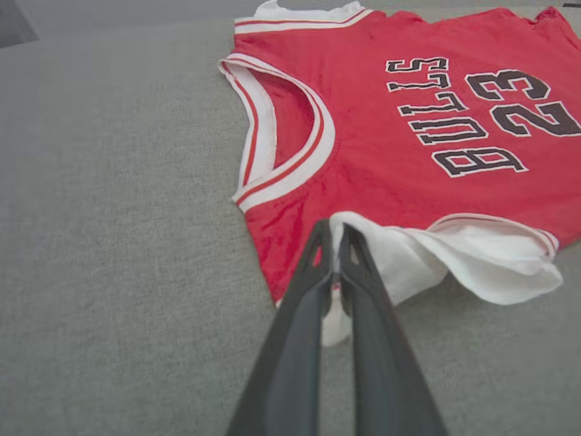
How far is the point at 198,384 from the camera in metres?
0.155

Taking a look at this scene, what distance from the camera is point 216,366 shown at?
0.517ft

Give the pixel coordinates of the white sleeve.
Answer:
(482, 260)

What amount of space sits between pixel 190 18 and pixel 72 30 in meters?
0.216

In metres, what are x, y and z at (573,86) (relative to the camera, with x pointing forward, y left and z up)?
(0.262, -0.295, 0.137)

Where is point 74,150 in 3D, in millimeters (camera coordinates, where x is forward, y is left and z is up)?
(231, 159, 50)

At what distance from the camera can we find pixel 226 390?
153 millimetres

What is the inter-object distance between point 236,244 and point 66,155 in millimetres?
150

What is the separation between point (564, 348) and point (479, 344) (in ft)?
0.182

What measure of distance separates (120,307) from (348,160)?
168mm

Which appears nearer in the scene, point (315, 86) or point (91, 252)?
point (91, 252)

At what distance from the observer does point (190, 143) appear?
0.751ft

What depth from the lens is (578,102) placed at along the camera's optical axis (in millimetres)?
248

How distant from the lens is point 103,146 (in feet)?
0.760

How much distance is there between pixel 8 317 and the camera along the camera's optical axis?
0.563ft

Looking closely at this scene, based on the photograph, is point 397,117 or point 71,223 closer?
point 71,223

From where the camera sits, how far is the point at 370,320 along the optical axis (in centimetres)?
6.6

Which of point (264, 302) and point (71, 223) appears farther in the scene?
point (71, 223)
